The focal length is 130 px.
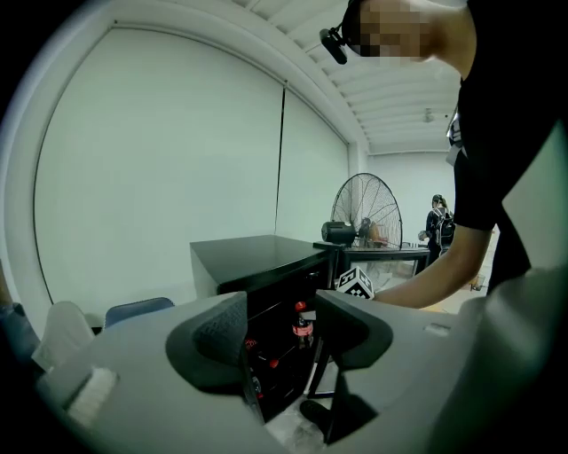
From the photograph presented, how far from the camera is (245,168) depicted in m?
0.911

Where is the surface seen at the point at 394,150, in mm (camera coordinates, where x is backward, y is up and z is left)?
(-2341, 1771, -2557)

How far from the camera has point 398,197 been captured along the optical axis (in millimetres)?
2566

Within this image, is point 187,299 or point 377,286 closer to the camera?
point 377,286

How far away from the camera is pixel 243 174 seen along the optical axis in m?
0.908

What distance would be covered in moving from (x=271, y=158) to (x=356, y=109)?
190.7 cm

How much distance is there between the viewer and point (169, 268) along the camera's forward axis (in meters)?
0.624

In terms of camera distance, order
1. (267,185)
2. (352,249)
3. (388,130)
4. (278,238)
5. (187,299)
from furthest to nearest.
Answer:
1. (388,130)
2. (267,185)
3. (187,299)
4. (278,238)
5. (352,249)

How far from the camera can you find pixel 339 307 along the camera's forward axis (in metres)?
0.066

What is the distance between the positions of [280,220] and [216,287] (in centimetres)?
106.4

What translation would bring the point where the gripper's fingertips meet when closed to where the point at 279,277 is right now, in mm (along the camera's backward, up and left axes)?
(-151, -51, 18)

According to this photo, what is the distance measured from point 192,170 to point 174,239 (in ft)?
1.360

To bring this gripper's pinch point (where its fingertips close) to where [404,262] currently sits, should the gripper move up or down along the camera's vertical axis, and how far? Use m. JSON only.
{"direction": "down", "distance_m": 0.077}

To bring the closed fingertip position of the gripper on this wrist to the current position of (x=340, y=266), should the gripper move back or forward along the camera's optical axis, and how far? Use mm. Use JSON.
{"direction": "forward", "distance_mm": 292}

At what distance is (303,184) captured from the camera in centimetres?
139.6

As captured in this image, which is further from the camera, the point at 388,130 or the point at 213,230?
the point at 388,130

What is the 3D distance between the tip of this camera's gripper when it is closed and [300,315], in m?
0.267

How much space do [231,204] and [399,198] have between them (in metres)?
3.559

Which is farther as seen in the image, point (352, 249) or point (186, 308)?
point (352, 249)

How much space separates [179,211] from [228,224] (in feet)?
1.056

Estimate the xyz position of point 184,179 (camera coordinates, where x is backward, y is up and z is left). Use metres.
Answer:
(-0.640, 0.268, 0.571)

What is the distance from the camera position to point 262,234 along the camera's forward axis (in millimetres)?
1094

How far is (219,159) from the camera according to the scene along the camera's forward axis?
30.30 inches

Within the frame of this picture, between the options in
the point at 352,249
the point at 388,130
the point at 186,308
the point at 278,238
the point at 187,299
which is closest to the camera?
the point at 186,308

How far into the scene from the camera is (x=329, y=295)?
0.082 metres

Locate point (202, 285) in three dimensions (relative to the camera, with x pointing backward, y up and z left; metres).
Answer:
(-0.274, -0.142, 0.193)

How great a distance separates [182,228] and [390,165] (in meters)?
3.998
